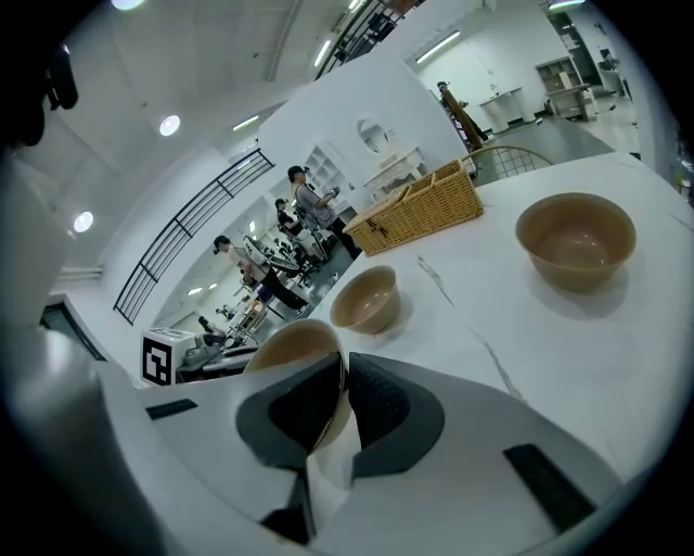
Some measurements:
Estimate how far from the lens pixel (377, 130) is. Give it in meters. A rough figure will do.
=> 1.9 m
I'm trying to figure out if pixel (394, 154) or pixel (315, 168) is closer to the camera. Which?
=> pixel (394, 154)
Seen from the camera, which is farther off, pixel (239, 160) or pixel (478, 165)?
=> pixel (239, 160)
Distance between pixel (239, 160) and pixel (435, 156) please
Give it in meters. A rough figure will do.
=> 4.7 m
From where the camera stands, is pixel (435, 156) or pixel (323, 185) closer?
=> pixel (435, 156)
